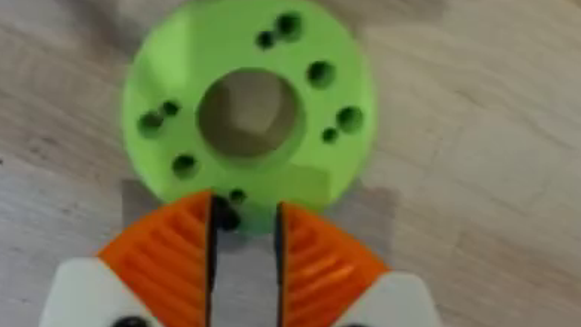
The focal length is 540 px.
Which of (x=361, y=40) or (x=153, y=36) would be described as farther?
(x=361, y=40)

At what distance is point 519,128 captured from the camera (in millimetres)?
233

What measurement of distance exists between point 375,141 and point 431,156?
0.082 ft

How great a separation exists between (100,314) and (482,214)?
167 millimetres

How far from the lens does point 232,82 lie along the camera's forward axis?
0.202 m

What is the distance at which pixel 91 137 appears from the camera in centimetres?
20.1

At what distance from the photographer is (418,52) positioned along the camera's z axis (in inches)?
8.53

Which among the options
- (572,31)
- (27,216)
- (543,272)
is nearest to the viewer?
(27,216)

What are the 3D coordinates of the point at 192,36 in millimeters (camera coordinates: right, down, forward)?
(-33, -42, 181)

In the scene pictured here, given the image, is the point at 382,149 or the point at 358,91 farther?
the point at 382,149

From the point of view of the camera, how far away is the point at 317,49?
0.189 metres

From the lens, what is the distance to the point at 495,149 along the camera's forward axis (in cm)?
23.3

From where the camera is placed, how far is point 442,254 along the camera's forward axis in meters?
0.242

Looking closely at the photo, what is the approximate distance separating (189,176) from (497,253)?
0.140 m

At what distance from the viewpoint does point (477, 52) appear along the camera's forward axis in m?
0.221

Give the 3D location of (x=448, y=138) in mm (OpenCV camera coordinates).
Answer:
(63, -10, 228)

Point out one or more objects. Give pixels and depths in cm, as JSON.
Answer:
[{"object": "screw", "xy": [226, 211], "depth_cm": 20.7}, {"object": "green disc", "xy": [244, 107], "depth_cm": 20.4}]

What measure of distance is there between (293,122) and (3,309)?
0.464ft
